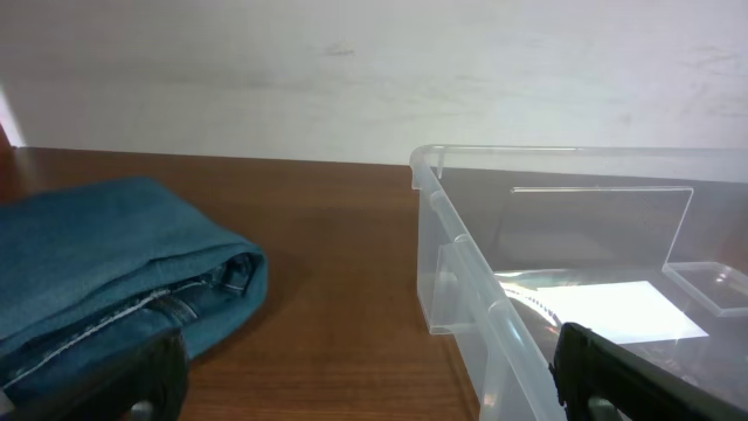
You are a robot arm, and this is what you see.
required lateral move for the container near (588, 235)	Right.
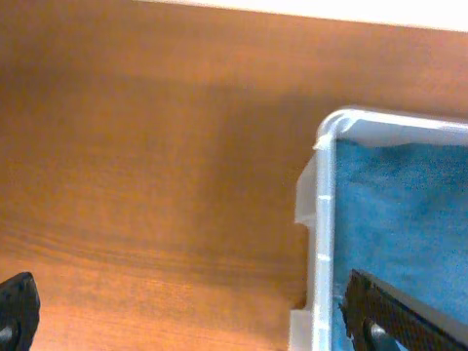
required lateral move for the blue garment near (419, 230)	Right.
